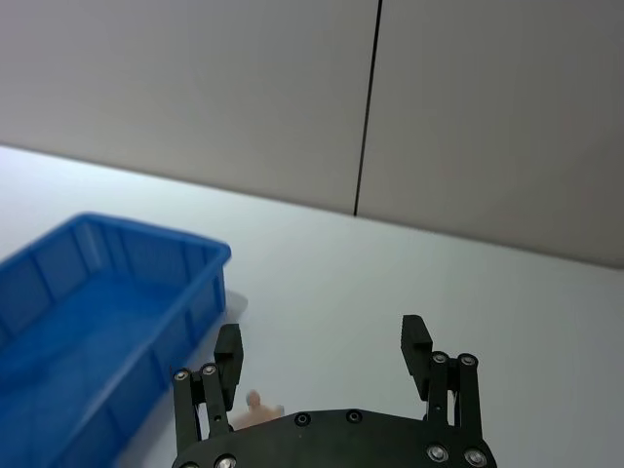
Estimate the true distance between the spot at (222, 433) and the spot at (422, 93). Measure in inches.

17.2 inches

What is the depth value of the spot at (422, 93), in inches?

17.8 inches

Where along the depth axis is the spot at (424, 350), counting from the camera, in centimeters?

15.5 centimeters

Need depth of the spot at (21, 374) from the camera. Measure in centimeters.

31.7 centimeters

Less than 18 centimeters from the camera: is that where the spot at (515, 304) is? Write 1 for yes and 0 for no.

0

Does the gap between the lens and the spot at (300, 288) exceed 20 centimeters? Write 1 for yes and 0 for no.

1

